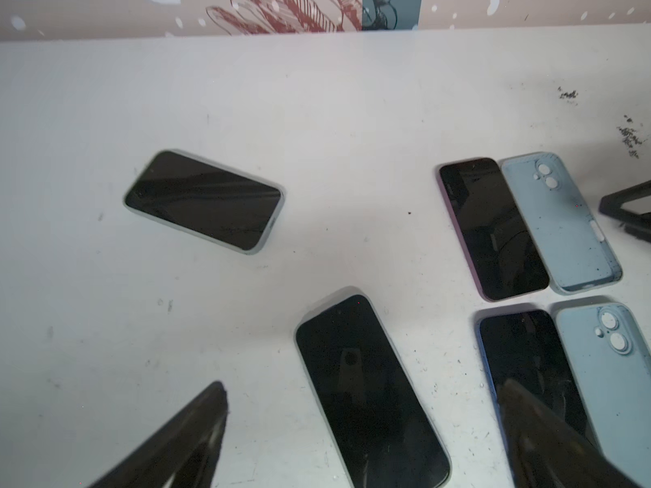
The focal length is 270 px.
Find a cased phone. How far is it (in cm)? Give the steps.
Position in the image: (374, 426)
Edge pixels: (329, 424), (410, 384)
Span in the image = sqrt((410 - 329)^2 + (424 - 384)^2) = 90 px
Physical span ≈ 7.0 cm
Distance from the camera = focal length * physical span / span in the image = 270 * 7.0 / 90 = 21.0 cm
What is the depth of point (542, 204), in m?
0.304
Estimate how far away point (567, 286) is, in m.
0.270
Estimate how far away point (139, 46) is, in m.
0.379
